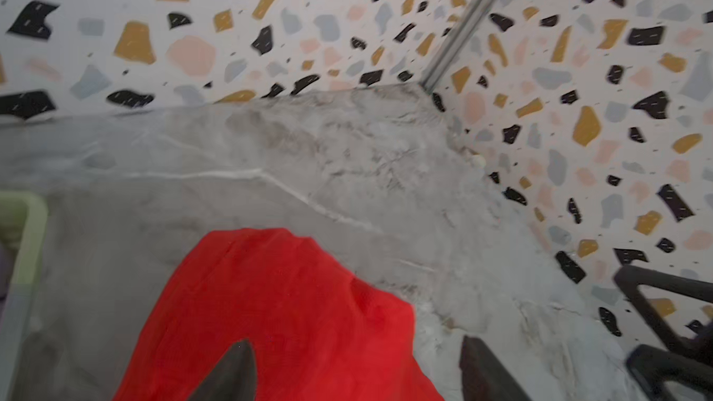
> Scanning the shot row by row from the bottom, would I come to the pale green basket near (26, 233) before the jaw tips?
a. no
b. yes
a.
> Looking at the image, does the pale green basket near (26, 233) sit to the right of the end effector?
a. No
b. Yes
a.
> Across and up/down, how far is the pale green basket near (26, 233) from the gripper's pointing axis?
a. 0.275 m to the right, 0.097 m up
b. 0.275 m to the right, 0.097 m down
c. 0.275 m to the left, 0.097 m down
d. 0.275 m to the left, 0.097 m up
c.
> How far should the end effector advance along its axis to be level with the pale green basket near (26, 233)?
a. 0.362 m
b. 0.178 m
b.
